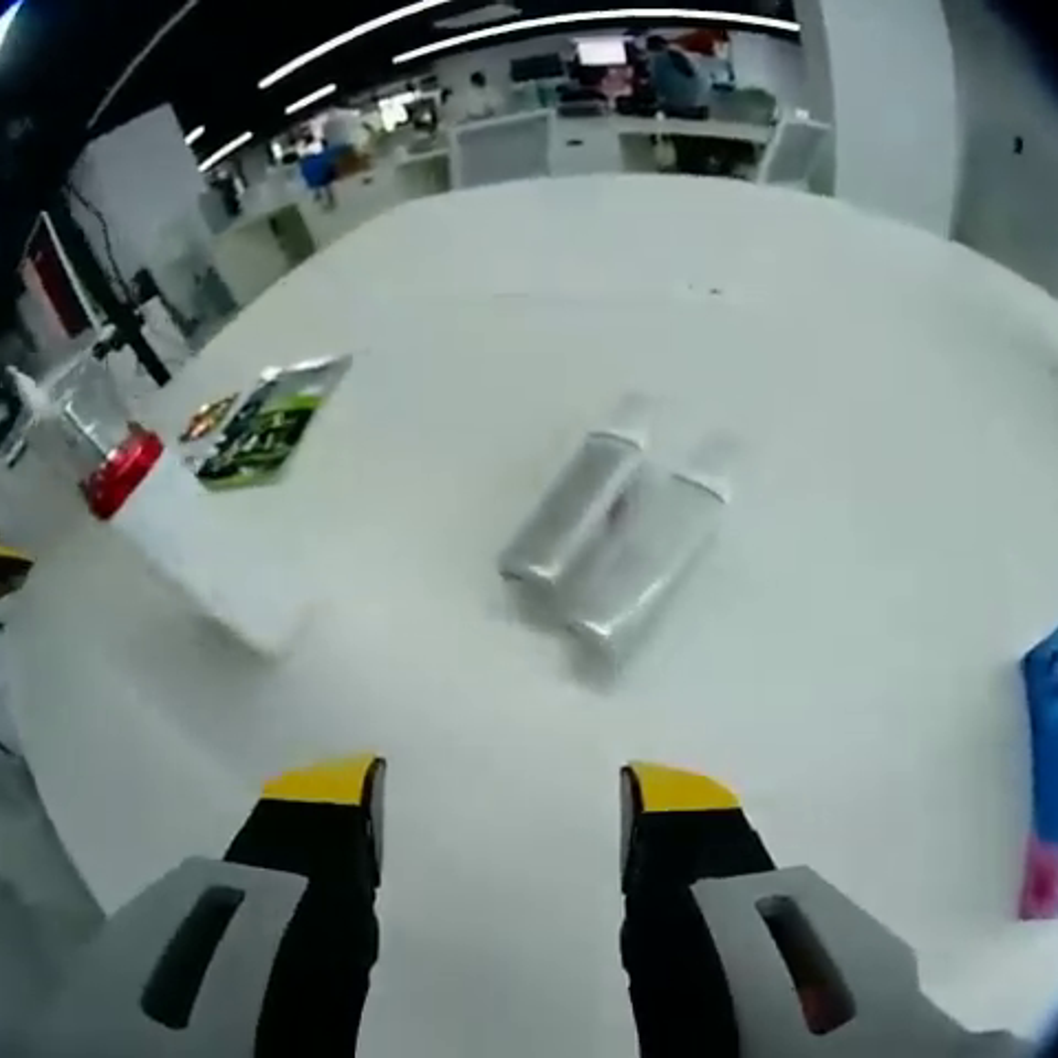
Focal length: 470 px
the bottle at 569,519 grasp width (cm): 2.7
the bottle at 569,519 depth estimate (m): 0.188
